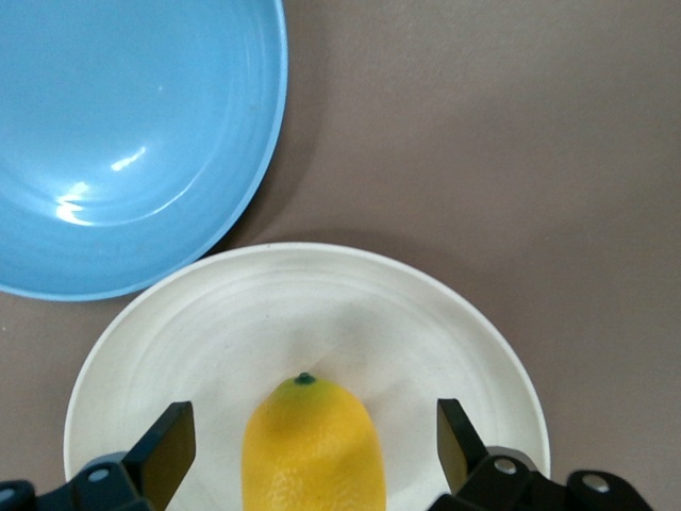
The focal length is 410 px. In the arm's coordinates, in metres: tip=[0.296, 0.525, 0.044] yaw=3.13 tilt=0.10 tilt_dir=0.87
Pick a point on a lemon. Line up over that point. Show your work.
Lemon: at (311, 455)
Going straight down, the gripper lands at: (317, 399)
Error right in the picture: about -0.001 m
Error up in the picture: about -0.014 m
Picture right, in the arm's axes = (cos(yaw), sin(yaw)) = (cos(3.13), sin(3.13)) = (-1.000, 0.012)
Picture up, in the arm's axes = (-sin(yaw), cos(yaw)) = (-0.012, -1.000)
Move = error right * picture right + error up * picture up = -0.001 * (-1.000, 0.012) + (-0.014) * (-0.012, -1.000) = (0.001, 0.014) m
Goal = tip + move = (0.296, 0.525) + (0.001, 0.014) = (0.297, 0.539) m
Distance to move = sqrt(0.001^2 + 0.014^2) = 0.014 m
Lined up before the move (within 0.02 m)? 0.014 < 0.02, so yes
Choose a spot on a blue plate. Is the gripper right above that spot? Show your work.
Blue plate: at (143, 105)
Going straight down, the gripper lands at: (317, 399)
Error right in the picture: about -0.077 m
Error up in the picture: about 0.121 m
Picture right, in the arm's axes = (cos(yaw), sin(yaw)) = (cos(3.13), sin(3.13)) = (-1.000, 0.012)
Picture up, in the arm's axes = (-sin(yaw), cos(yaw)) = (-0.012, -1.000)
Move = error right * picture right + error up * picture up = -0.077 * (-1.000, 0.012) + 0.121 * (-0.012, -1.000) = (0.076, -0.122) m
Goal = tip + move = (0.296, 0.525) + (0.076, -0.122) = (0.372, 0.403) m
Distance to move = sqrt(0.076^2 + (-0.122)^2) = 0.144 m
Lined up (within 0.02 m)? 0.144 >= 0.02, so no
